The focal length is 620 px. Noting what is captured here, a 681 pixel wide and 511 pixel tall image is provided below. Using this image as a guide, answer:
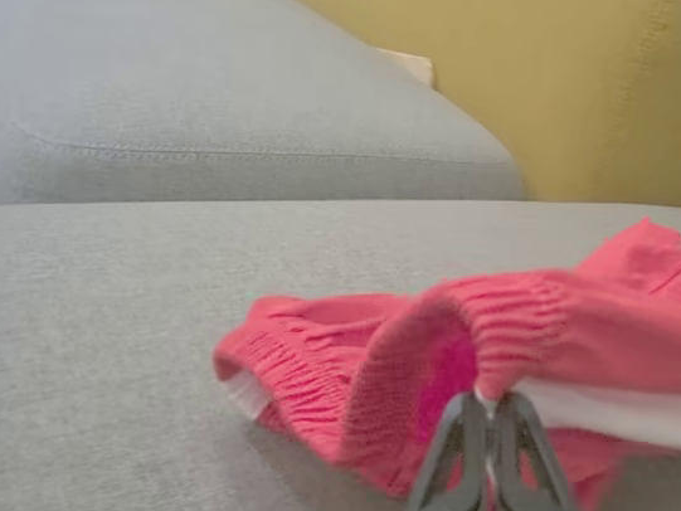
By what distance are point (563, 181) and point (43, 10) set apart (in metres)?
0.64

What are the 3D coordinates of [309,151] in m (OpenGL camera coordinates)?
(-0.027, 0.099, -0.649)

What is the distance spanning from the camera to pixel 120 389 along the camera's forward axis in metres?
0.24

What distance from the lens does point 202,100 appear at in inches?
25.68

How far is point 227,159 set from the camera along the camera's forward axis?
61.8cm

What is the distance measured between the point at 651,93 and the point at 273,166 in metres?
0.43

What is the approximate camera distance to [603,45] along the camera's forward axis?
0.70 metres

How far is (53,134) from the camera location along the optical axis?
0.58 meters

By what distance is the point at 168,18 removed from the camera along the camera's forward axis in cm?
86.4

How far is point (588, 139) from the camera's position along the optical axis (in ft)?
2.42

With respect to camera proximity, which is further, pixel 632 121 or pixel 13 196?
pixel 632 121

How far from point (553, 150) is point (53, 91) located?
1.749 ft

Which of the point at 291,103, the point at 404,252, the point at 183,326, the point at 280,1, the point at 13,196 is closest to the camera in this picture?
the point at 183,326

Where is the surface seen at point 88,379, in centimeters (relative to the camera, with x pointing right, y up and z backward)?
(-9.1, -4.7, -24.7)

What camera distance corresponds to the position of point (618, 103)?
0.70 metres

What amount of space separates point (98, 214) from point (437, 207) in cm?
22.7

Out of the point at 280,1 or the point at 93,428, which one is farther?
the point at 280,1
